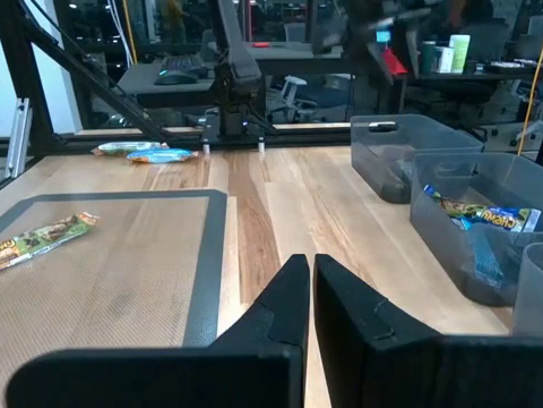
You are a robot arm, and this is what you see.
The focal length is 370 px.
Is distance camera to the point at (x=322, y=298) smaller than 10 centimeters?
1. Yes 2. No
1.

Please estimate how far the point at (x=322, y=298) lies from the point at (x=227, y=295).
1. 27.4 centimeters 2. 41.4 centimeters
1.

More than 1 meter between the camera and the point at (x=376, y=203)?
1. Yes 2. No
2.

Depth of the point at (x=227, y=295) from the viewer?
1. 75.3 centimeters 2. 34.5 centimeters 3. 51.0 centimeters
2.

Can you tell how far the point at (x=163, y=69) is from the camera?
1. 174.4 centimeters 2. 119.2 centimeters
2.

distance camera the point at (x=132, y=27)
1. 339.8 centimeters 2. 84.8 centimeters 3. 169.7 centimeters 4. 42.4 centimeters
1.

